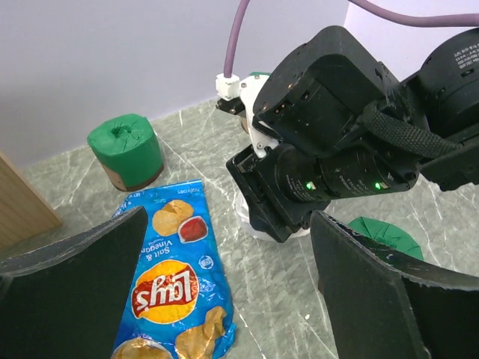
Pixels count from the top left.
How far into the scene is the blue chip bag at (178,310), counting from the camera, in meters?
Roughly 0.425 m from the viewpoint.
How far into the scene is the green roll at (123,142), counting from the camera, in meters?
Roughly 0.527 m from the viewpoint.
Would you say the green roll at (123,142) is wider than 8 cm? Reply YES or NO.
YES.
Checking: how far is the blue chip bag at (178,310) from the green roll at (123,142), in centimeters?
They're about 30.2 cm apart.
